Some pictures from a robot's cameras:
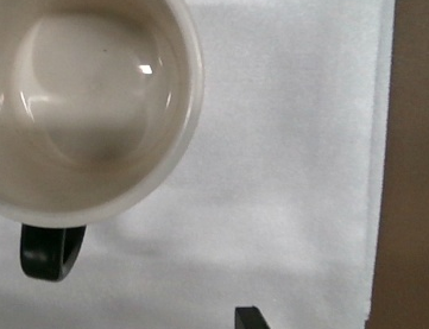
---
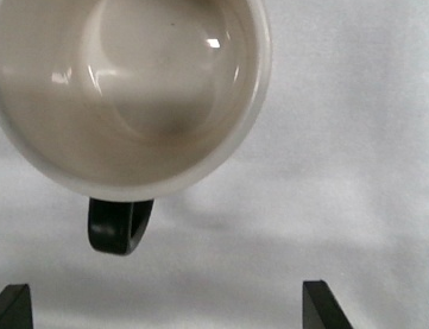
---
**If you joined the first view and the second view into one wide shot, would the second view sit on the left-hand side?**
yes

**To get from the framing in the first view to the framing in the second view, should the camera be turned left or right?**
left

